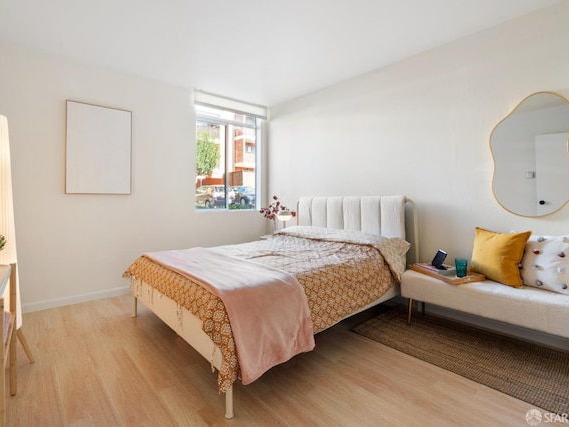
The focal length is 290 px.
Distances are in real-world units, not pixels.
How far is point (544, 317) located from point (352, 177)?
7.28ft

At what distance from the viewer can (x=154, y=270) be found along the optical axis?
2.32 metres

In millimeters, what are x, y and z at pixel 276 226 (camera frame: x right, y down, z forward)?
(-134, 205, 4643)

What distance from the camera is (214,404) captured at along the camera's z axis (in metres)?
1.60

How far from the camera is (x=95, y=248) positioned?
10.5ft

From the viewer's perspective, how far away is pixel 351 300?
87.6 inches

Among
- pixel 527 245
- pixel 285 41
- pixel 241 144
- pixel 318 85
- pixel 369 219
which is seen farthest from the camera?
pixel 241 144

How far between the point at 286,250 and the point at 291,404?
1381mm

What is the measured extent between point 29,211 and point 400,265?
12.0 feet

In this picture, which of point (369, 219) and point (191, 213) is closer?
point (369, 219)

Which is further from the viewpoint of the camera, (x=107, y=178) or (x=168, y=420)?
(x=107, y=178)

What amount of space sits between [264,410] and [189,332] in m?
0.64

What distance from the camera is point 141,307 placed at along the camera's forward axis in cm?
302

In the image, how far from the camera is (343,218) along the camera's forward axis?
355cm

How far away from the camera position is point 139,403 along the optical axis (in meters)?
1.59

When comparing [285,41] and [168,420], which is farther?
[285,41]

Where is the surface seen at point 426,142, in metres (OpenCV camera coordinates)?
(1.45, -0.73, 3.05)

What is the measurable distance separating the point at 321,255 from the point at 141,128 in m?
2.66

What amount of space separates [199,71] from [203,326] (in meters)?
2.94

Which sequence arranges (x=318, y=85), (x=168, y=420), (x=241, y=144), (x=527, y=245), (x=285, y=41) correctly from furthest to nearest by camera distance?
(x=241, y=144)
(x=318, y=85)
(x=285, y=41)
(x=527, y=245)
(x=168, y=420)

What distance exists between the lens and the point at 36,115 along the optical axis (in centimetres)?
283

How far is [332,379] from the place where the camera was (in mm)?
1859

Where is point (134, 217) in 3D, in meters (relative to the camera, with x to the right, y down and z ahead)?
(-1.82, 0.05, 3.46)
